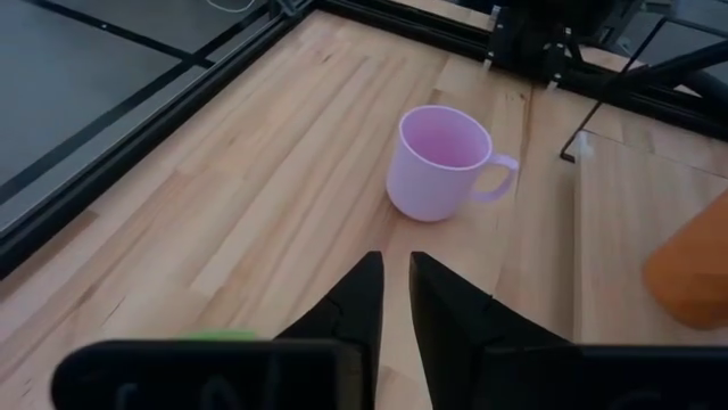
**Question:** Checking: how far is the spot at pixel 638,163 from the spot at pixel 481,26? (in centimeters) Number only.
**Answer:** 38.1

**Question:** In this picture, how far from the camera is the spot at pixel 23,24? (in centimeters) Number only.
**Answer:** 197.3

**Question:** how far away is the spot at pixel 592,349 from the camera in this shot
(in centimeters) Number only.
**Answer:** 3.5

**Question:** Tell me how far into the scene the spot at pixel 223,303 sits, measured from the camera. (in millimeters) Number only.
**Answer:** 306

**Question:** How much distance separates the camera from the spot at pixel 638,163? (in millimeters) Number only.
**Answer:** 425

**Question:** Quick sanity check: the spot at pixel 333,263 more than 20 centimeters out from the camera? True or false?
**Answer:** true

